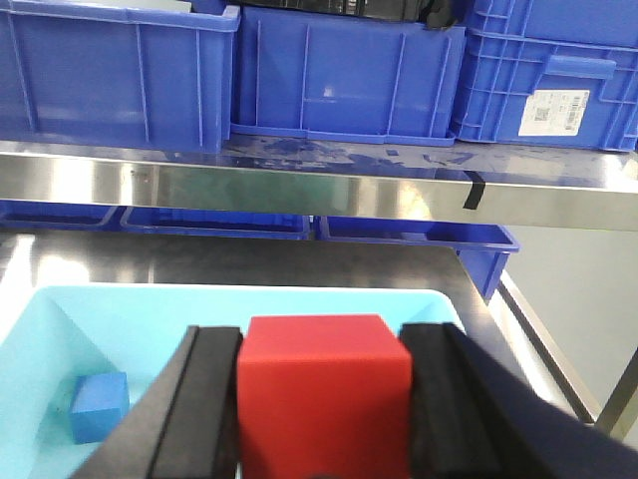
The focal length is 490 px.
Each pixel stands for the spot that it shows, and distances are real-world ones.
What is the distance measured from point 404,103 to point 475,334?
378 millimetres

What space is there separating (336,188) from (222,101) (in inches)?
7.40

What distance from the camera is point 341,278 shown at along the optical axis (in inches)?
23.18

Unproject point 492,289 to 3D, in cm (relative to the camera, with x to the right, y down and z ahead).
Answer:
(43.9, 17.0, 124.3)

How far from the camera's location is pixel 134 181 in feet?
1.901

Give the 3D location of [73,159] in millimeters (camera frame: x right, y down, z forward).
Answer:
(-277, -72, 561)

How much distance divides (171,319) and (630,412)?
832mm

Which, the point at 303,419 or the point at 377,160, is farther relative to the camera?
the point at 377,160

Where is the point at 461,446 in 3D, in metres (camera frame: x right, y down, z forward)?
(0.021, 0.034, 0.075)

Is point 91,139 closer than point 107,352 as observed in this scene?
No

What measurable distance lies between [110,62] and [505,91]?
22.11 inches

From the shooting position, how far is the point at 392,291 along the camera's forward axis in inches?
16.19

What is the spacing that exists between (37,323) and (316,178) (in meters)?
0.335

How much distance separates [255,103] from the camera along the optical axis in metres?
0.730

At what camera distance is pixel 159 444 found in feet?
0.240

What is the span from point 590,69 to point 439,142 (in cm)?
24.5

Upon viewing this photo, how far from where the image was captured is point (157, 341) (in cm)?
40.6

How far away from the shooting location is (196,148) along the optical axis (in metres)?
0.642

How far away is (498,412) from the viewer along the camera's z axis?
75 mm

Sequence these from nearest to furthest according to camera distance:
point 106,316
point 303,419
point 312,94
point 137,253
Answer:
point 303,419 → point 106,316 → point 137,253 → point 312,94

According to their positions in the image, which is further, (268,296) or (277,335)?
(268,296)

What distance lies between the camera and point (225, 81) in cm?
62.2

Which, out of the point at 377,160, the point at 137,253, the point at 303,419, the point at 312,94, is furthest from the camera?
the point at 312,94
